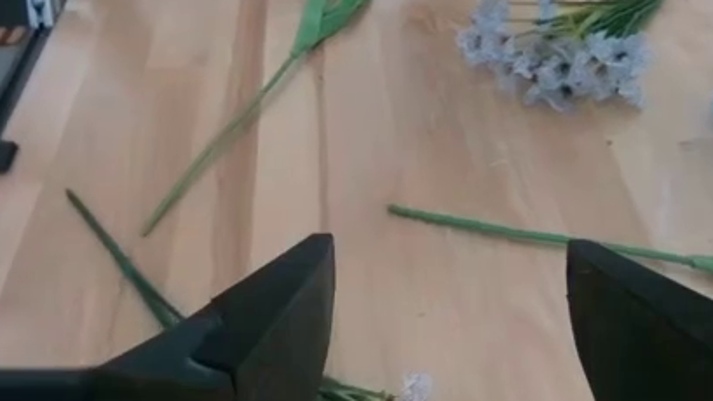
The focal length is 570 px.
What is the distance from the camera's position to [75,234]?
0.357 meters

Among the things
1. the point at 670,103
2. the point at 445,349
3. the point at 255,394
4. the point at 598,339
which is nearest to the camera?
the point at 255,394

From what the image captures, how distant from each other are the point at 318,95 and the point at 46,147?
0.627 feet

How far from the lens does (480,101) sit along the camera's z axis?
395mm

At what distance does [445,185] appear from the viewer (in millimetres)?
353

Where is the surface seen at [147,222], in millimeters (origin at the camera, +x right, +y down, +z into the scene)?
(-127, 13, 357)

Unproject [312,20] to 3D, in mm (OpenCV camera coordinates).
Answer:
(-35, -146, 449)

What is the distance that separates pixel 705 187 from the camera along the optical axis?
335mm

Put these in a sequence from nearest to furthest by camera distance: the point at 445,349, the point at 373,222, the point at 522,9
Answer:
the point at 445,349
the point at 373,222
the point at 522,9

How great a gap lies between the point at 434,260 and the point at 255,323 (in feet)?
0.854

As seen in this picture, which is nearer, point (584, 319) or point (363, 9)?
point (584, 319)

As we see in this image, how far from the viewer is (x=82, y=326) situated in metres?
0.320

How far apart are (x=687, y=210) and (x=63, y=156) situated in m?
0.407

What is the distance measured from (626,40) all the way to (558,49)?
5.0cm

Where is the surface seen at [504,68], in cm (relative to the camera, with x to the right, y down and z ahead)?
(10.8, -9.6, 39.8)

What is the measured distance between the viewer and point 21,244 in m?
0.355

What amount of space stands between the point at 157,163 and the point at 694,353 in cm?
36.7

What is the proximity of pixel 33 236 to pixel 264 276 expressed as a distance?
32.8cm

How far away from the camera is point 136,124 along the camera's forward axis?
0.409 m

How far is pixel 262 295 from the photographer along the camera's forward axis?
0.078 meters

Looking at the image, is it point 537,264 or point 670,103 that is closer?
point 537,264

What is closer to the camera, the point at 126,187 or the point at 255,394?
the point at 255,394

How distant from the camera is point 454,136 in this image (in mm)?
378
